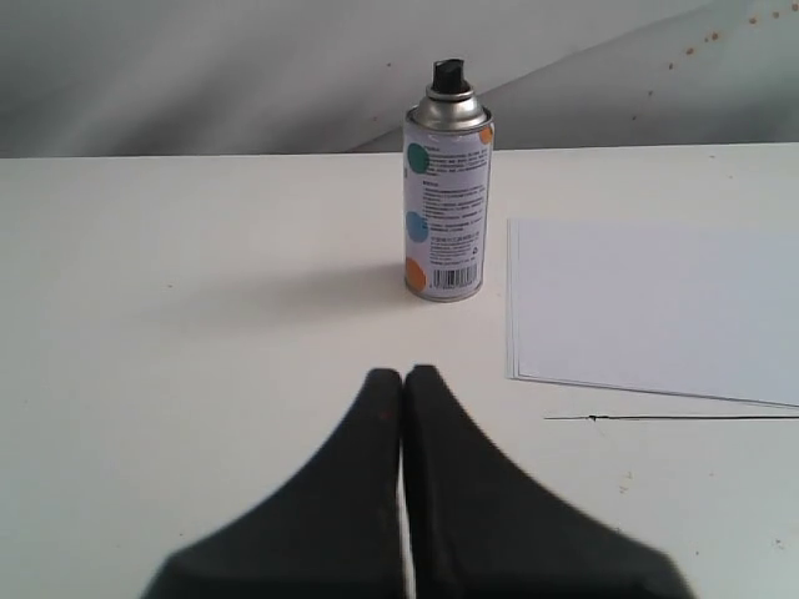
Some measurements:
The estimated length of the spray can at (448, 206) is 17.0 centimeters.
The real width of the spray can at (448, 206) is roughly 5.8 centimeters.
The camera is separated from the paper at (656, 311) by 44.2 centimeters.
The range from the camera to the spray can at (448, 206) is 40.9 centimeters.
